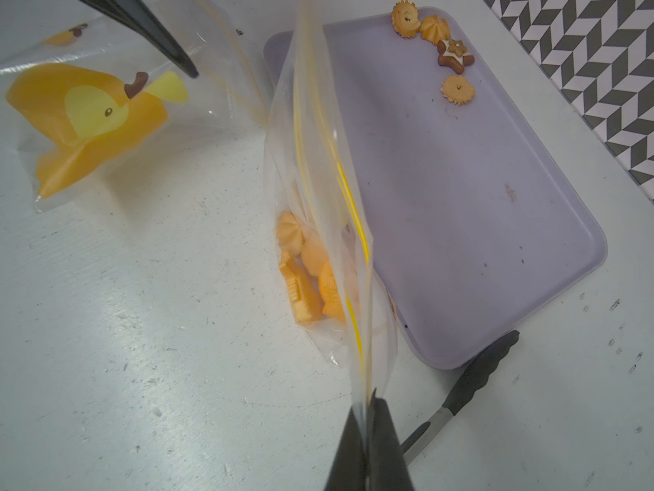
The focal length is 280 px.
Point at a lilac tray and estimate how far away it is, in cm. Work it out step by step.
Location: (487, 233)
Edges: (325, 27), (525, 316)
Span in pixels = √((525 - 325)² + (316 - 27)²) = 351 px
Actual span ≈ 41.9 cm
Distance = focal length · actual span / span in pixels = 280 · 41.9 / 351 = 33.4 cm
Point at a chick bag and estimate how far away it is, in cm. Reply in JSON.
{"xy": [99, 96], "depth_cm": 21.7}
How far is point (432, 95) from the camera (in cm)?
38.1
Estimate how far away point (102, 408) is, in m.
0.204
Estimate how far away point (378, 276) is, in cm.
27.8
